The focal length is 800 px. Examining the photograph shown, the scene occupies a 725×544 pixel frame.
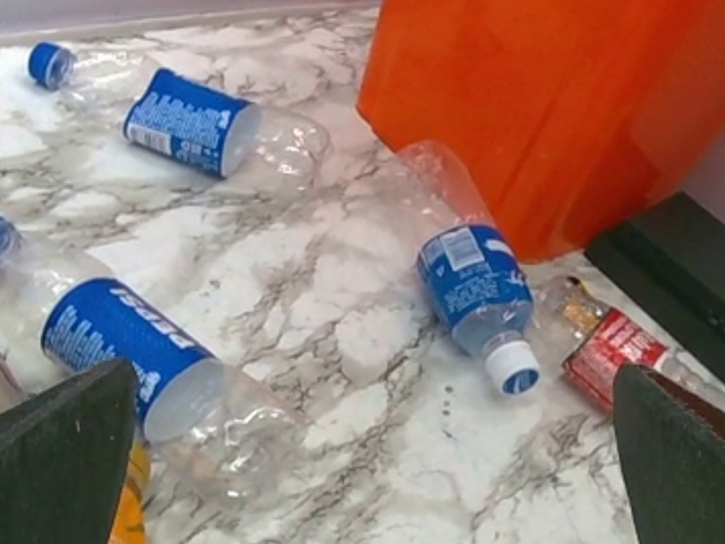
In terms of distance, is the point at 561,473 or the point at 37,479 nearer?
the point at 37,479

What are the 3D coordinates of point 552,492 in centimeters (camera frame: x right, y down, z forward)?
(11.7, 13.5, 48.2)

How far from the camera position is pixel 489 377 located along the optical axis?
504 millimetres

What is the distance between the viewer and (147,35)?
0.717m

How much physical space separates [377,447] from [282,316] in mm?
109

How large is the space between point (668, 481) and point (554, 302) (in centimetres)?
47.3

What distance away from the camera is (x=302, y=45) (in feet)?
2.567

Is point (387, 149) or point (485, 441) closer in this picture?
point (485, 441)

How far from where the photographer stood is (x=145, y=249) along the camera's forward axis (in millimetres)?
529

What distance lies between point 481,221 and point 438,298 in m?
0.086

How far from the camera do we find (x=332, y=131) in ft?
2.270

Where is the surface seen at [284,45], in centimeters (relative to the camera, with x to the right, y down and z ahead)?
(-7.4, -21.6, 77.1)

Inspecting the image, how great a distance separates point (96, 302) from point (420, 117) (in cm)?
33.9

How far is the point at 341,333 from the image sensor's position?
0.526 meters

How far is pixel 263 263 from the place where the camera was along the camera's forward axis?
0.551 metres

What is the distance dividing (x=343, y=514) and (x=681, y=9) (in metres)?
0.360

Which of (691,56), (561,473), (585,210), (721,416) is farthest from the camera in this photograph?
(585,210)

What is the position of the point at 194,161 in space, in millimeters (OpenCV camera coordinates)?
(-120, -79, 585)

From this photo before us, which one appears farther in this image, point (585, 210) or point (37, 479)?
point (585, 210)

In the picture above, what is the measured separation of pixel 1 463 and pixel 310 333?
0.417 m

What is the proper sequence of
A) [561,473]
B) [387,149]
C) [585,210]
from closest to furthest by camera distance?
[561,473] → [585,210] → [387,149]

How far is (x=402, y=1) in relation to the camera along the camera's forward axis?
2.105 ft

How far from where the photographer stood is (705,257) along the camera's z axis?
626 mm
